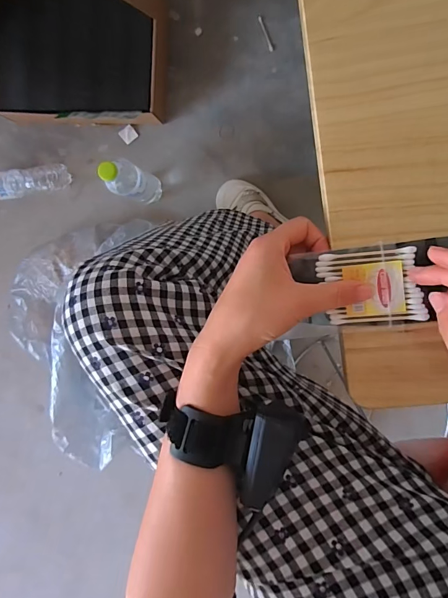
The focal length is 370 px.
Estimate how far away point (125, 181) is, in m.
0.710
